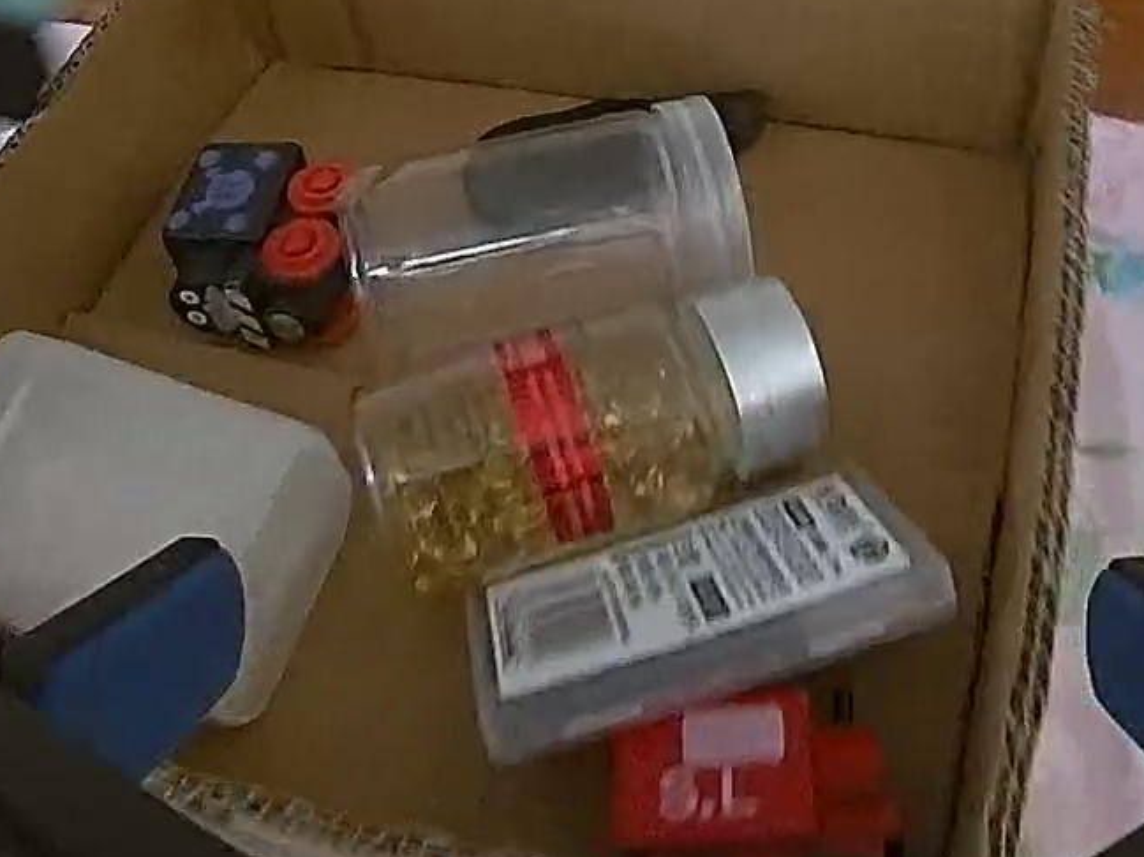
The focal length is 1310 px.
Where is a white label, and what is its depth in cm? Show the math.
Pixel: (728, 570)
Edge pixels: (492, 649), (877, 521)
Span in pixels = √((877 − 492)² + (649 − 521)²) = 406 px
Actual span ≈ 7.7 cm
Distance from the camera = focal length × actual span / span in pixels = 1310 × 7.7 / 406 = 24.8 cm
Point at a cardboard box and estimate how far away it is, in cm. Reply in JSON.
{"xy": [913, 187], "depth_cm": 35.8}
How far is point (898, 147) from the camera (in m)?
0.368
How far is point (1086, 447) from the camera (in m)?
0.309
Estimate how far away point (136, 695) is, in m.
0.105
